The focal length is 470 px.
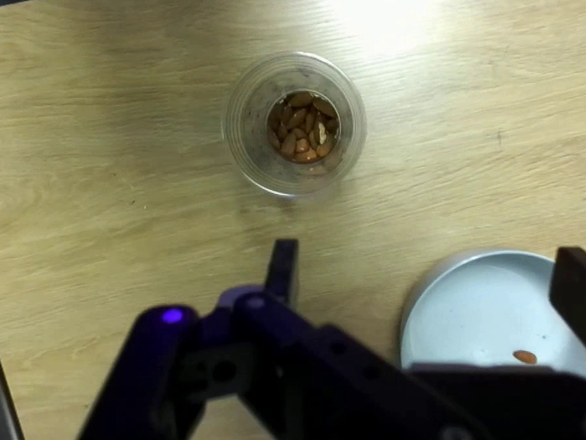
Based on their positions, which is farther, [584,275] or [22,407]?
[22,407]

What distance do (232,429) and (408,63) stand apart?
39.0cm

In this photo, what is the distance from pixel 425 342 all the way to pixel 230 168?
0.244 meters

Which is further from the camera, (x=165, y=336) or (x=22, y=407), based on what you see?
(x=22, y=407)

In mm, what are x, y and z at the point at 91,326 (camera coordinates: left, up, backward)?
(194, -103, -476)

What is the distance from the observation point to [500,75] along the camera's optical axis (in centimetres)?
40.9

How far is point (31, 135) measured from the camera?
1.478ft

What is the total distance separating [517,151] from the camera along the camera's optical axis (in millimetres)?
418

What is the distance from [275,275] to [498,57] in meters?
0.364

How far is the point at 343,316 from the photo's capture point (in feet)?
1.492

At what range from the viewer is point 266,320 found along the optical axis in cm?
11.4

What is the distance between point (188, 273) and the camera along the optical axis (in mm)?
460

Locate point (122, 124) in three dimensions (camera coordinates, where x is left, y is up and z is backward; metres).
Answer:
(0.153, 0.086, -0.442)

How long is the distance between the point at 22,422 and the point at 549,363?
519 millimetres

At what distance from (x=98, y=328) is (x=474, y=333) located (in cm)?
36.1

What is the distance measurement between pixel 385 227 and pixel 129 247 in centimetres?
24.2

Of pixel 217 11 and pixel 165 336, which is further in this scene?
pixel 217 11

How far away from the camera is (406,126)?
1.384ft

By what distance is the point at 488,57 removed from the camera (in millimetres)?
407

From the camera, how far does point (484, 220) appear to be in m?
0.430

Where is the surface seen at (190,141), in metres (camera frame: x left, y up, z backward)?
(0.093, 0.072, -0.439)
